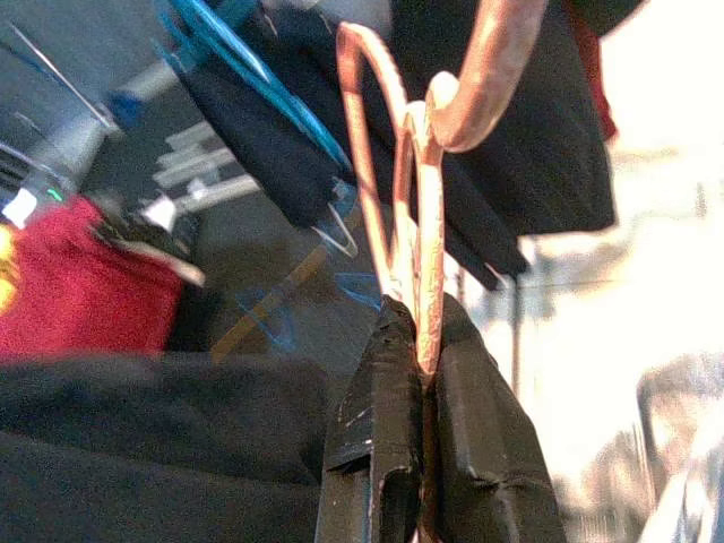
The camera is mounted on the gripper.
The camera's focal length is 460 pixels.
1. Is the spot at column 635, row 365 or is the spot at column 503, row 313 the farther one from the camera?
The spot at column 503, row 313.
2. Is the spot at column 610, row 369 or is the spot at column 519, row 304 the farther one from the camera?
The spot at column 519, row 304.
3. Is the spot at column 428, row 415 or is the spot at column 93, row 279 the farther one from the camera?
The spot at column 93, row 279.
4. What's the depth of the spot at column 598, row 303 in this frame (cm)?
86.7 cm.
5. How long would a straight line from the spot at column 610, row 369 to the spot at column 519, row 304 be (cm)?
20.3 cm.
